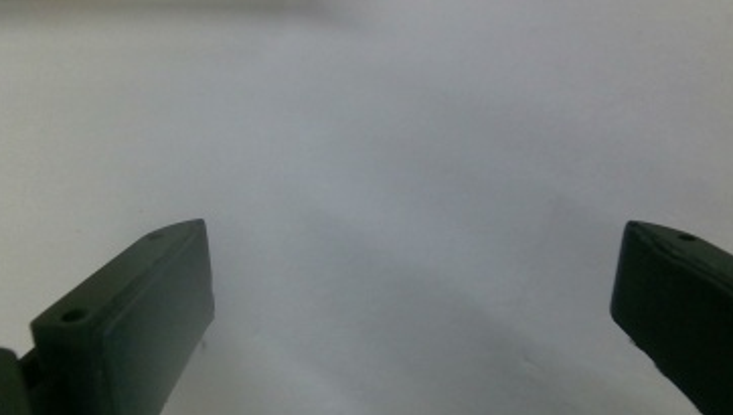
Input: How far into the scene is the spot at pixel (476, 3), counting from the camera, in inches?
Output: About 7.5 in from the camera.
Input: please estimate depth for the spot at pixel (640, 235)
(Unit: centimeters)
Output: The camera is 8.3 cm from the spot at pixel (640, 235).
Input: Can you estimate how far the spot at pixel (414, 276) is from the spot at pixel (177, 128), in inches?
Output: roughly 4.1 in
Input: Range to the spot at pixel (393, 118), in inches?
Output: That's 6.6 in.
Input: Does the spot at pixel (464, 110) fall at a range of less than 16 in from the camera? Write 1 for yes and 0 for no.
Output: 1
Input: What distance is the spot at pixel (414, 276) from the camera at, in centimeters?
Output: Looks like 14.1 cm.
